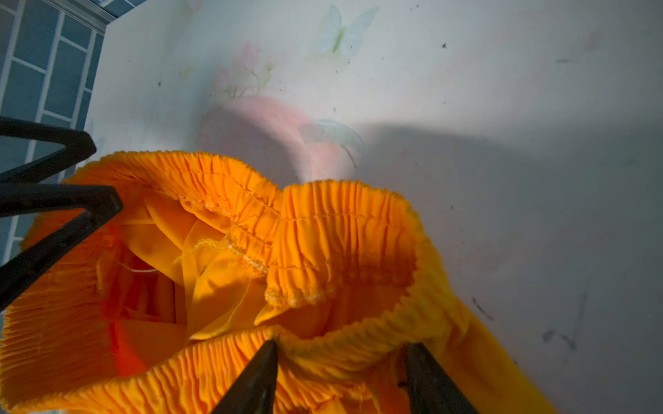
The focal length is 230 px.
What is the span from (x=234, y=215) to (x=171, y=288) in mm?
87

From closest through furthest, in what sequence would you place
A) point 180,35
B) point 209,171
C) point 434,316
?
point 434,316
point 209,171
point 180,35

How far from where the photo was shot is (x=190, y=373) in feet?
0.351

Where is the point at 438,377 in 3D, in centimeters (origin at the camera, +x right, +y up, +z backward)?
(3.1, -4.6, -7.0)

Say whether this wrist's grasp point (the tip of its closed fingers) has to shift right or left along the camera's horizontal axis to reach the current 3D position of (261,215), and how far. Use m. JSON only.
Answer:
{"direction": "left", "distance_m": 0.043}

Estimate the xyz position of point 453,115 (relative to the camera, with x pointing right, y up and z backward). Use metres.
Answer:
(0.057, 0.044, -0.113)

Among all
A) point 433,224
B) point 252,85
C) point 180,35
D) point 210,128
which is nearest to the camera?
point 433,224

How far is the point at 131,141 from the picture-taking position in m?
0.306

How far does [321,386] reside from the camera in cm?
9.1

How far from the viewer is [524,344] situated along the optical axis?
9.1cm

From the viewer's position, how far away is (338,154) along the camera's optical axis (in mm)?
143

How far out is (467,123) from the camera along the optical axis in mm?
109

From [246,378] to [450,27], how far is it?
0.549ft

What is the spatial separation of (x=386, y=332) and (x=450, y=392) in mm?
22

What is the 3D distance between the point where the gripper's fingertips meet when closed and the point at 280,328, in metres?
0.023

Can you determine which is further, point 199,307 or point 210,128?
point 210,128

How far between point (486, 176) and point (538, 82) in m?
0.041

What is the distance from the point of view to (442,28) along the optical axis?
4.73 inches

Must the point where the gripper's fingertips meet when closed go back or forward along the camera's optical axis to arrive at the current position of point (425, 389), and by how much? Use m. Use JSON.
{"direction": "back", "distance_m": 0.024}

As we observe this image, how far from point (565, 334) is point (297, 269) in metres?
0.106

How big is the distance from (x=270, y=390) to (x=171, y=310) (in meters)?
0.138

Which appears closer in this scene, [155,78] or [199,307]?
[199,307]

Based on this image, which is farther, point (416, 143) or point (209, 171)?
point (209, 171)

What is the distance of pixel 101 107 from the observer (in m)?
0.384

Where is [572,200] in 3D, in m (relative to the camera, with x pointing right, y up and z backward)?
(0.090, 0.005, -0.089)

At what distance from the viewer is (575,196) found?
8.8 cm

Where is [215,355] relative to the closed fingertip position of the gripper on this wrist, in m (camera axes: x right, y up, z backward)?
(-0.053, -0.010, -0.011)
